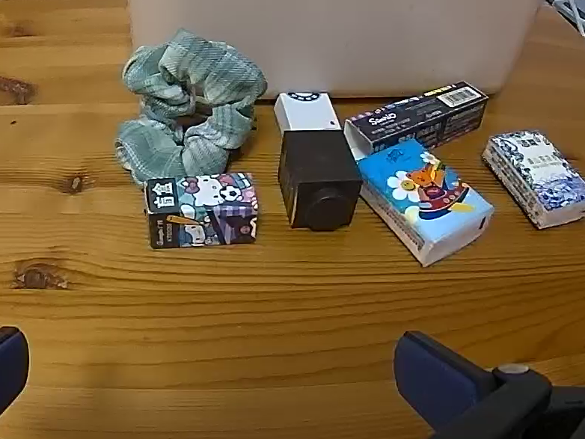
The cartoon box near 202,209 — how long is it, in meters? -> 0.052 m
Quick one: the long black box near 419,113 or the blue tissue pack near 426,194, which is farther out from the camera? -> the long black box
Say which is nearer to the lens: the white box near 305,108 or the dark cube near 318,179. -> the dark cube
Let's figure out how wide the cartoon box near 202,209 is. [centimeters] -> 3.5 cm
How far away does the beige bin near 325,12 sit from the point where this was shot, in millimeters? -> 300 mm
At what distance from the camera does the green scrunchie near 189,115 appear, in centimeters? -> 30.3 cm
